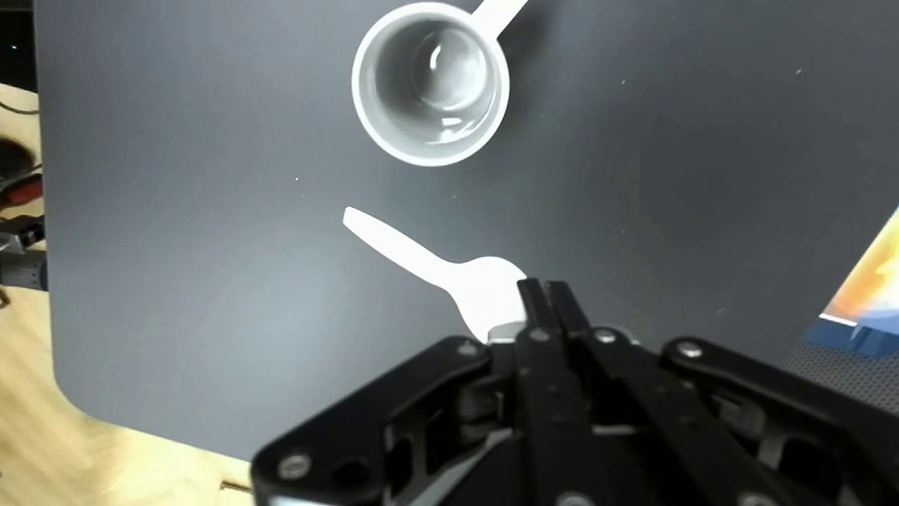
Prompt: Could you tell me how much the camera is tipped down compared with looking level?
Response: 65°

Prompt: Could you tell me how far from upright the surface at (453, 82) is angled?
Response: 88°

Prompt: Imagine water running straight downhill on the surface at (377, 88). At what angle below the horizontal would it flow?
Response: 86°

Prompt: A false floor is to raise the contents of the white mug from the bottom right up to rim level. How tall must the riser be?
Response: 125 millimetres

